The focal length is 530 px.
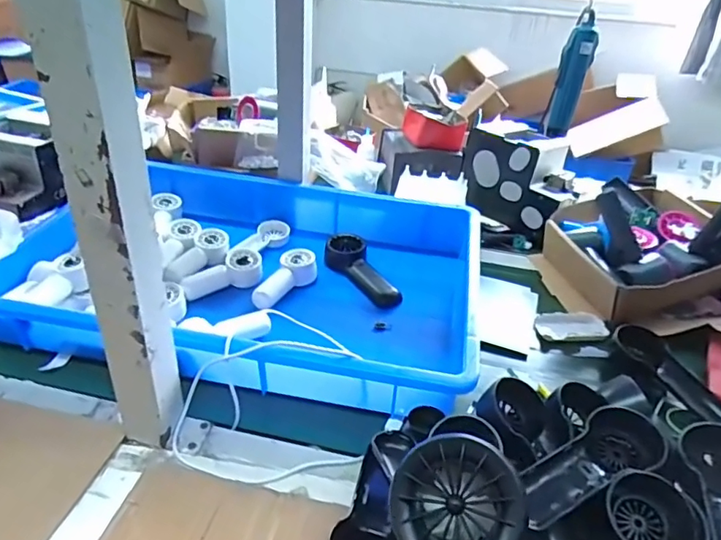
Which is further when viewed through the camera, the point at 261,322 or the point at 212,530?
the point at 261,322

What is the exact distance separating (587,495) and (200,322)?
422 millimetres

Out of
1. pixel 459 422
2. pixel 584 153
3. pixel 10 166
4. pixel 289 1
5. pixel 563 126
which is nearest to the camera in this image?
pixel 459 422

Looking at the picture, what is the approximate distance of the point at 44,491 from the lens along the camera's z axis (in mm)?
492

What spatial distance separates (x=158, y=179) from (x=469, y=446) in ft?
2.377

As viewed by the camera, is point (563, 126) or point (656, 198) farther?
point (563, 126)

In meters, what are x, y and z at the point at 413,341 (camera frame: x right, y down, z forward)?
(0.065, 0.088, 0.663)

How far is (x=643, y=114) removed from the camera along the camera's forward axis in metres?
2.397

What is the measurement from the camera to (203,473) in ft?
1.561

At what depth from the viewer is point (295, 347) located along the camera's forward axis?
1.676 ft

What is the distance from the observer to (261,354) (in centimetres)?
50.8

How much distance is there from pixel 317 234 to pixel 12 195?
1.468 ft

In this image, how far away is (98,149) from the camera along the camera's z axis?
34.8 cm

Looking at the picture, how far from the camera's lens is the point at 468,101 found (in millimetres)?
2563

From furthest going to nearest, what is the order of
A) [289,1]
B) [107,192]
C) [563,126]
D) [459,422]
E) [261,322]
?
1. [563,126]
2. [289,1]
3. [261,322]
4. [459,422]
5. [107,192]

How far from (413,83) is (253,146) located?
7.062ft

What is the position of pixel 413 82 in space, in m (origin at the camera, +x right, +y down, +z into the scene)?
(0.277, -0.986, 2.815)

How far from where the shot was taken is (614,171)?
2.605 meters

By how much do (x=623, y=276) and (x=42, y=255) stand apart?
74.5 cm

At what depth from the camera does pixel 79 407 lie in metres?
0.535

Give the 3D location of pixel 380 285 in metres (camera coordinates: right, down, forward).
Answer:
(0.028, 0.021, 0.720)

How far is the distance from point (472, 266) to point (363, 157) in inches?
17.03

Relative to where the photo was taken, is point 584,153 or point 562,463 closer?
point 562,463
